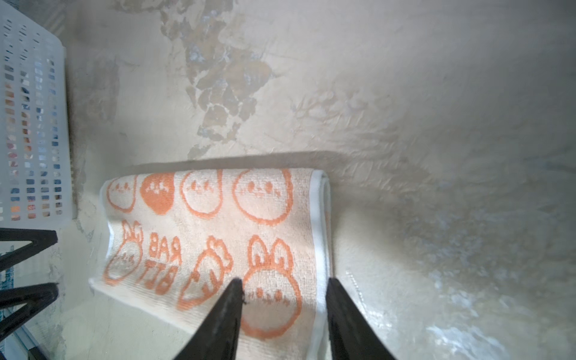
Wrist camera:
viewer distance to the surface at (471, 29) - 10.8cm
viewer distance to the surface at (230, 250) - 16.6cm
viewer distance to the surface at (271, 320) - 14.0cm
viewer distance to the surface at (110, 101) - 27.0cm
